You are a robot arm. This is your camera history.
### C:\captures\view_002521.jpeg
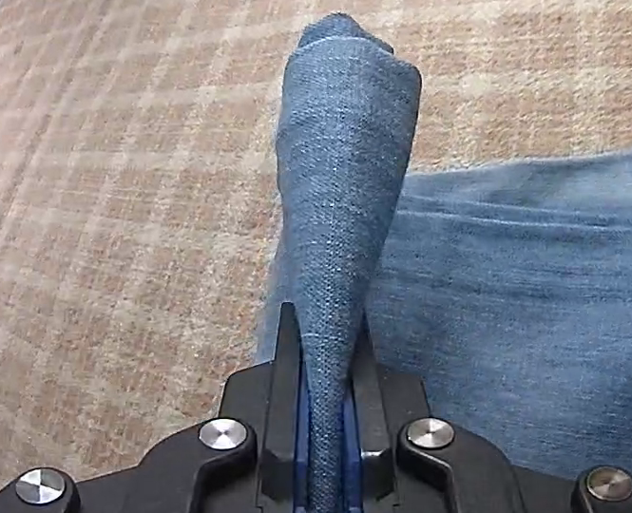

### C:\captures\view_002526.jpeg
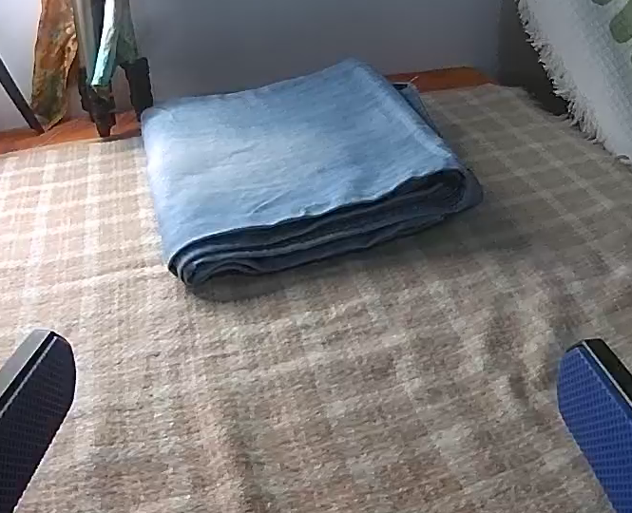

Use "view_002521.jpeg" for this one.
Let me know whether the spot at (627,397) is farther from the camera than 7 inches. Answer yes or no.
No.
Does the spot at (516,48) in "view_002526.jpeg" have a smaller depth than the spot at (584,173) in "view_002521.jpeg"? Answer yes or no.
No.
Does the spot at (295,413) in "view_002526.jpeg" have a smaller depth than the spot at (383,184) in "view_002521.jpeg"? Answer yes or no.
No.
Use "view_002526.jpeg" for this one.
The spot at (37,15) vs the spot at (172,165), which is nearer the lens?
The spot at (172,165).
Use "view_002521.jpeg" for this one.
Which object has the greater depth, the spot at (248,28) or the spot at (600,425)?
The spot at (248,28).
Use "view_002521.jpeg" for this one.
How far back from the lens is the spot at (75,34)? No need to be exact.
~16 inches.
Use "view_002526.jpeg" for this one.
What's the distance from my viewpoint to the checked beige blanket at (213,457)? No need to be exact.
~11 inches.
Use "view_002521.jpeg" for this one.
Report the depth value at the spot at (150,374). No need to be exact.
~9 inches.
